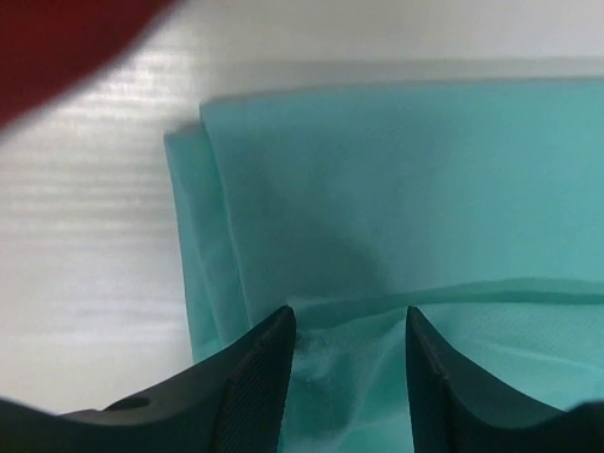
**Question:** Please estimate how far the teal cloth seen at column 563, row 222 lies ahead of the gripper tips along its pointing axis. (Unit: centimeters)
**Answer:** 3.4

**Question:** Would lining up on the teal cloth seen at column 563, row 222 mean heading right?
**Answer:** yes

